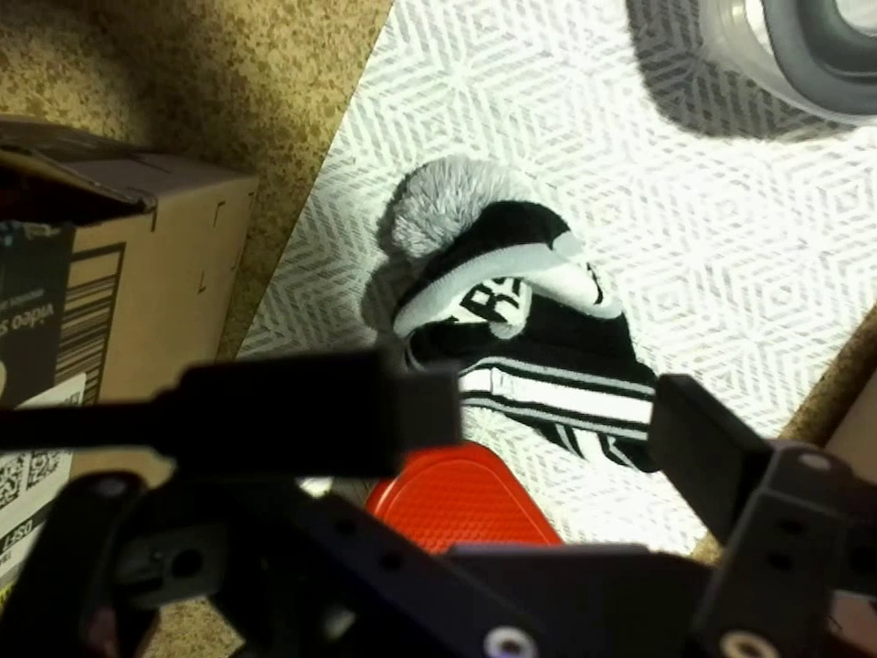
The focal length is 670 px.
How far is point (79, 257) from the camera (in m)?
0.223
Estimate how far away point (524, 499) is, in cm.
42.1
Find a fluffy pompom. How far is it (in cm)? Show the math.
Position in the image: (457, 184)
Endpoints: (391, 234), (503, 167)
Size in pixels = √((503 - 391)² + (234 - 167)²) = 131 px
Real size ≈ 7.6 cm
Depth = focal length × real size / size in pixels = 670 × 7.6 / 131 = 38.9 cm
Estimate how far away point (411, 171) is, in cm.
43.0
